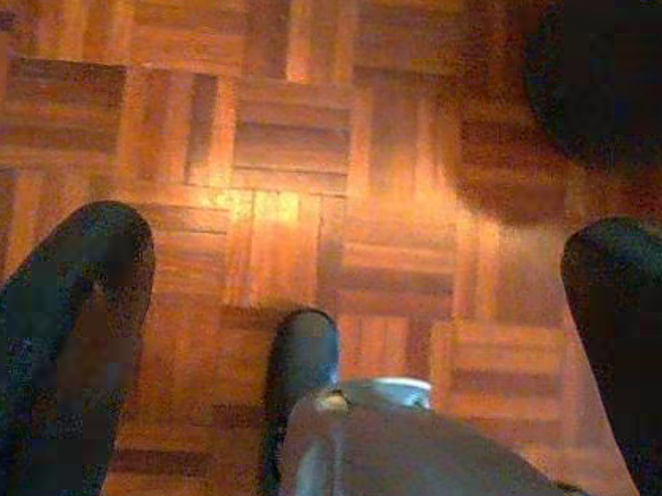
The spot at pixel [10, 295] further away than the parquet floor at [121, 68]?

no

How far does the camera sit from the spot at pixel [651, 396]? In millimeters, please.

80 mm from the camera.

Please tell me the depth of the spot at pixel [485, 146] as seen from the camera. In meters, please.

Around 0.673 m.

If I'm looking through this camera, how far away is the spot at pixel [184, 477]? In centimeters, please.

Roughly 61.4 cm.

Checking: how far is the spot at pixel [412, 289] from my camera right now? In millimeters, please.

Close to 659 mm.

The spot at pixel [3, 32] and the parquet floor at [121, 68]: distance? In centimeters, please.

Straight line: 12.1 cm.

